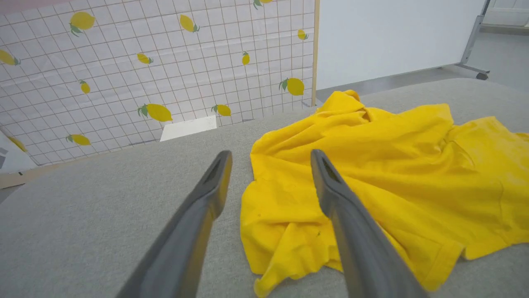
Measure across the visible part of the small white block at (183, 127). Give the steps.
True size: about 21.9 cm
Edges: (162, 133), (216, 120)
Size in pixels = sqrt((216 - 162)^2 + (133 - 120)^2) = 56 px
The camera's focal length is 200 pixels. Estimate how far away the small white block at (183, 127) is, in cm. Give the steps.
Distance = focal length * true size / size in pixels = 200 * 21.9 / 56 = 78.2 cm
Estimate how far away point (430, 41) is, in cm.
112.2
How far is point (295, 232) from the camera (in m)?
0.174
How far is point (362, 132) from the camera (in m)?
0.240
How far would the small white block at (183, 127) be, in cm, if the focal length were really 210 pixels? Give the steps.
Distance = focal length * true size / size in pixels = 210 * 21.9 / 56 = 82.1 cm
